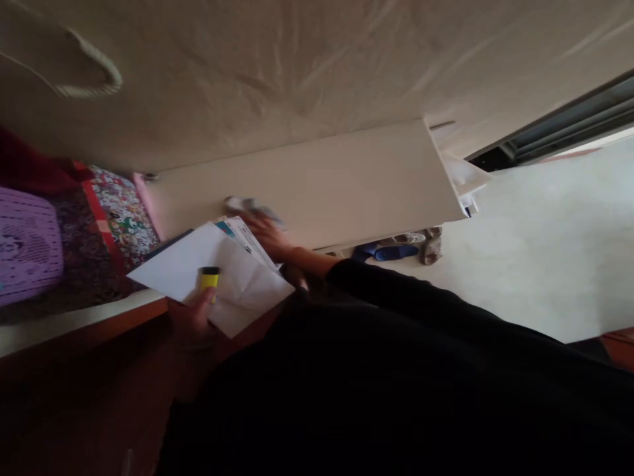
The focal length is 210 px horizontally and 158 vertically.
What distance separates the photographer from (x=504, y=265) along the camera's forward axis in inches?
75.41

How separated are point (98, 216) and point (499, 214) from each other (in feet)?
7.660

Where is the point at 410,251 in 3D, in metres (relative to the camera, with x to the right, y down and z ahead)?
(0.640, 0.128, 1.523)

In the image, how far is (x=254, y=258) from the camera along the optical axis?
33.0 cm

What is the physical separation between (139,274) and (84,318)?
353mm

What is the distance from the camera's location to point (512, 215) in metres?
1.833

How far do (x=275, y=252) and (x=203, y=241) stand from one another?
0.146 meters

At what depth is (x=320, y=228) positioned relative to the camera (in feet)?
2.806

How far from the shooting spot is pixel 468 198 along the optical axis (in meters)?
0.828

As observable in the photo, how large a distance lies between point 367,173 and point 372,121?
0.285m

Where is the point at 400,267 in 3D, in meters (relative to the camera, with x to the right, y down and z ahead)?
(0.548, 0.264, 1.456)

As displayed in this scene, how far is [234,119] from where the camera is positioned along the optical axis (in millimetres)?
344

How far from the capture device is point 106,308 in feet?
1.366

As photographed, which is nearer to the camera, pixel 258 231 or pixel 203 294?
pixel 203 294

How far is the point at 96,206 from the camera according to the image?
0.955 ft

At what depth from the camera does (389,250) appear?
145.0 centimetres

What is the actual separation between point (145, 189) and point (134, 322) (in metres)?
0.498

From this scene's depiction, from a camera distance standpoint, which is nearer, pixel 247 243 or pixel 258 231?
pixel 247 243

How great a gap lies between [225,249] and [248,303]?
0.413 feet

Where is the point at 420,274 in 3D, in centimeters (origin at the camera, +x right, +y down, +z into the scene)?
(69.0, 33.3, 149.3)
